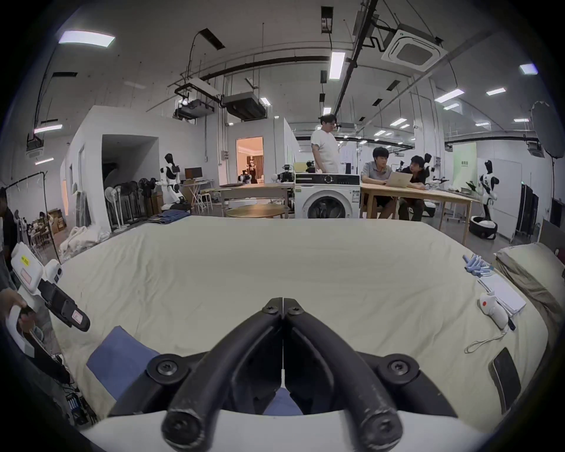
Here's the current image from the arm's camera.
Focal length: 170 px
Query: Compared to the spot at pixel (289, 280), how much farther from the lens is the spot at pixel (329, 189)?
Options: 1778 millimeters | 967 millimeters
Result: 967 millimeters
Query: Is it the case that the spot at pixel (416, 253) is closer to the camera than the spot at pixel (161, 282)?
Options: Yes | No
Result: No
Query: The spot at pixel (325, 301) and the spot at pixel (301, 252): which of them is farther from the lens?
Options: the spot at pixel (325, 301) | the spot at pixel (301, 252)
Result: the spot at pixel (301, 252)
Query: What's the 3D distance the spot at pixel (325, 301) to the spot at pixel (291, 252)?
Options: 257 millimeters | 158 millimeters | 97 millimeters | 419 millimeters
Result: 257 millimeters
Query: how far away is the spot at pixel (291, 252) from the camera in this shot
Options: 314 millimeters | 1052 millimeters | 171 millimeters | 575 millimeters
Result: 575 millimeters
